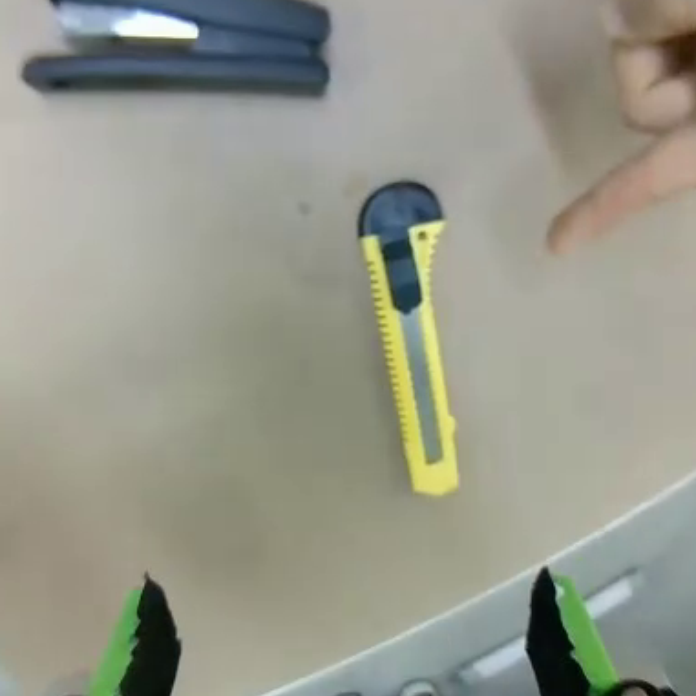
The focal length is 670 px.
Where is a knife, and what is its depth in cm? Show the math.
Position in the image: (411, 358)
Opposite edges: (394, 184), (439, 495)
Apparent size = √((439 - 394)² + (495 - 184)²) = 314 px
Real size ≈ 14.6 cm
Distance from the camera = focal length × real size / apparent size = 670 × 14.6 / 314 = 31.2 cm
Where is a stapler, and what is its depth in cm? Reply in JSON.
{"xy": [183, 53], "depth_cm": 22.1}
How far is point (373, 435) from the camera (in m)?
0.308
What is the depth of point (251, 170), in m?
0.266
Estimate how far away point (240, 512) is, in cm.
30.9
